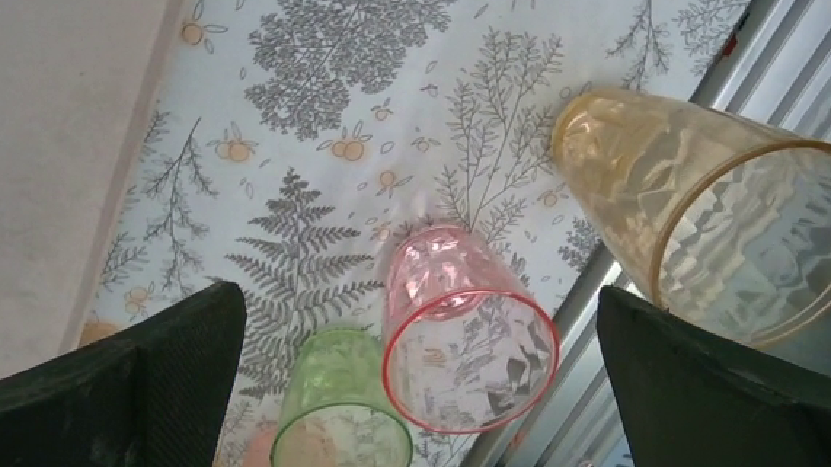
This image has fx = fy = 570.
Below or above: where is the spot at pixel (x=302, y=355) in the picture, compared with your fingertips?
below
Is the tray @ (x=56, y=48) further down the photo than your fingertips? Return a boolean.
false
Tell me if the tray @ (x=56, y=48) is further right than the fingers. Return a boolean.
false
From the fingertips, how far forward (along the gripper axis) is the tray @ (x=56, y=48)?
approximately 14.7cm
